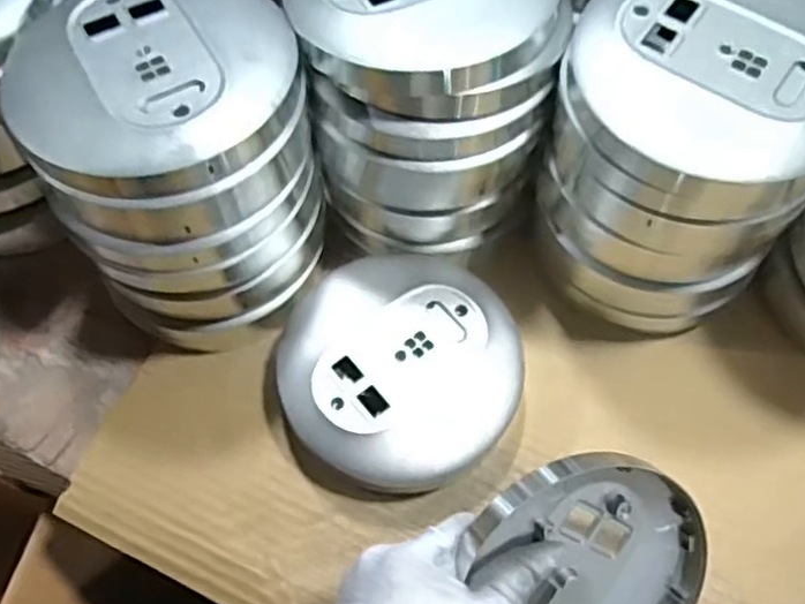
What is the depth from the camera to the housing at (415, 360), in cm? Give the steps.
Opposite edges: (274, 374), (524, 374)
Physical size across the line of sight ≈ 14.4 cm
Size in pixels = 524 - 274 = 250 px
Focal length ≈ 750 px
Distance from the camera = focal length * physical size / size in pixels = 750 * 14.4 / 250 = 43.2 cm
